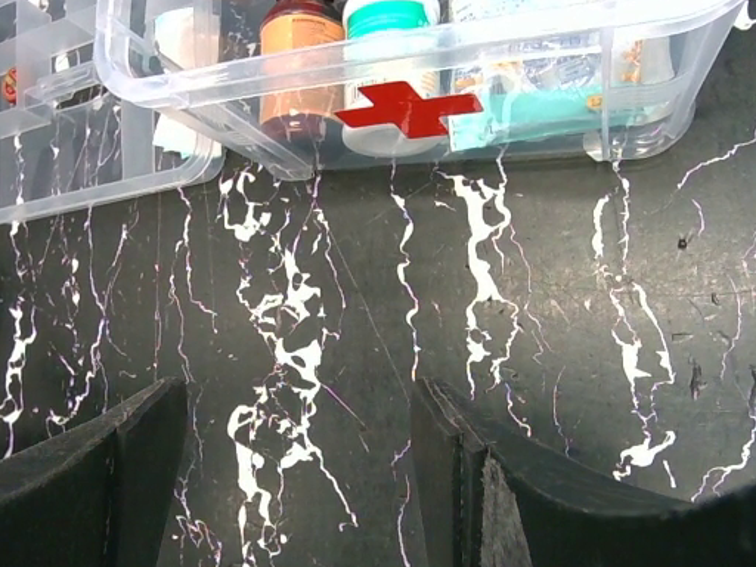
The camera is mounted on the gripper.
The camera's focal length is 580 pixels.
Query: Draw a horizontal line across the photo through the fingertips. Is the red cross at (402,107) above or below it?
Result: above
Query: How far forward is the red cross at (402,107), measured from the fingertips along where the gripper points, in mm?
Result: approximately 124 mm
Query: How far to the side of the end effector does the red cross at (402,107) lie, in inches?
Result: 1.5 in to the right
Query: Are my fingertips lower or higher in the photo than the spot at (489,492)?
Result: higher
